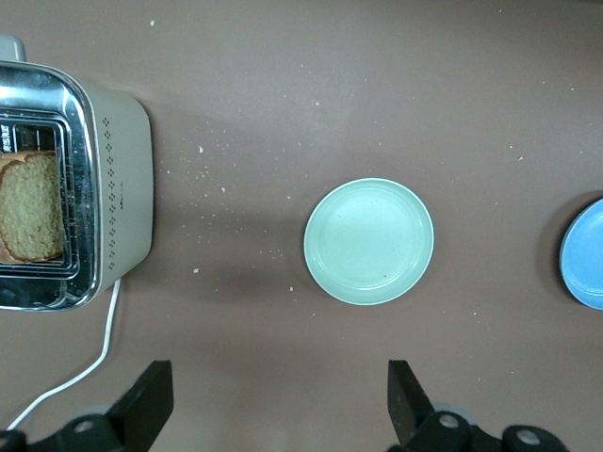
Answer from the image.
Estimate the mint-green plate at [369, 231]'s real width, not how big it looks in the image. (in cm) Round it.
20cm
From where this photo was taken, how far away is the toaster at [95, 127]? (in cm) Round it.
36cm
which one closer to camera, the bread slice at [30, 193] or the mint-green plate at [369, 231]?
the bread slice
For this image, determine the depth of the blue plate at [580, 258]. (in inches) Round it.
23in
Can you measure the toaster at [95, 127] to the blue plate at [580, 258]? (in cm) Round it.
71cm
